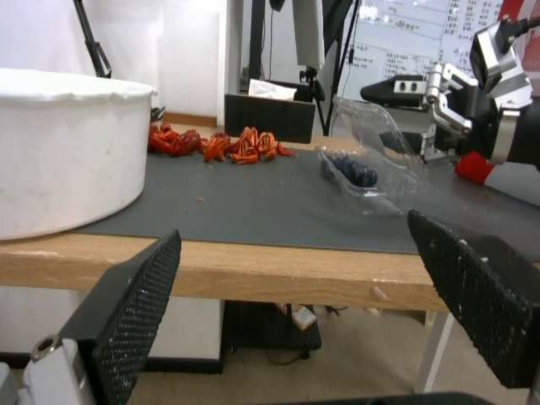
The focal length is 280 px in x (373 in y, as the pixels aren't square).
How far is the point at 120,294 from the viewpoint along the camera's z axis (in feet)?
0.262

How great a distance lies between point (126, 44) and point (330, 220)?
76.0 cm

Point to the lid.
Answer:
(368, 127)

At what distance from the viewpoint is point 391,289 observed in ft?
0.717

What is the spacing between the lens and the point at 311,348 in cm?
121.7

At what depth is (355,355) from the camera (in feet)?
4.195

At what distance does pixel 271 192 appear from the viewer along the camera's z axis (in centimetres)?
36.5

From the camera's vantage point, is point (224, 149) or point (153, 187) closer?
point (153, 187)

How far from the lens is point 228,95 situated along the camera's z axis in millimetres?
664

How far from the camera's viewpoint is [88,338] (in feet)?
0.218

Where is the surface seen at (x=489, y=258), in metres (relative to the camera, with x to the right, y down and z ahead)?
(0.065, 0.012, 0.080)

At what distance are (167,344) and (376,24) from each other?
2.536 metres

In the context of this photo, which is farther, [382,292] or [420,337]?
[420,337]

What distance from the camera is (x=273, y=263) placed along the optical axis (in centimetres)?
22.5

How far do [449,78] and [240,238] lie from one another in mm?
270

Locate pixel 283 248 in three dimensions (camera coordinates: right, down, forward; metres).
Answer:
(0.013, 0.029, 0.246)

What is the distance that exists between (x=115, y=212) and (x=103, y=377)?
0.751 feet

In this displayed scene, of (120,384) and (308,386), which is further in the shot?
(308,386)
